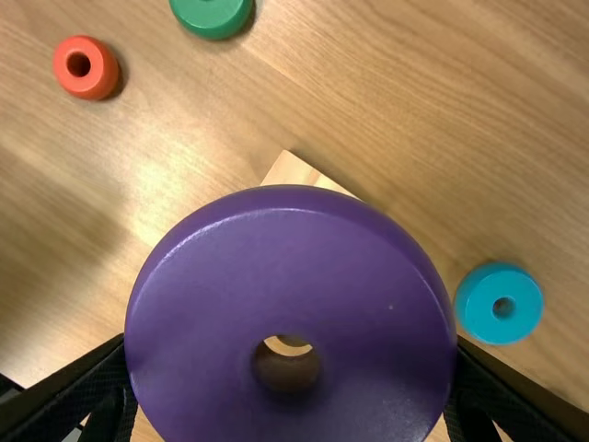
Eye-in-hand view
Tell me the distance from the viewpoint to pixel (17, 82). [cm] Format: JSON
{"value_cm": 27.0}

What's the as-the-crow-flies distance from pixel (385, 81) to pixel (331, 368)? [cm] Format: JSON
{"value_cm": 23.6}

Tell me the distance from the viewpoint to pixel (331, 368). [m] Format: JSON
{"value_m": 0.079}

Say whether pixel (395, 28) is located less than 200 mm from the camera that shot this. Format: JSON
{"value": false}

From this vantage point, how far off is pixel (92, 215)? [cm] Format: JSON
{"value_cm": 28.4}

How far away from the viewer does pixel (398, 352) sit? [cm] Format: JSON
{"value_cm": 7.7}

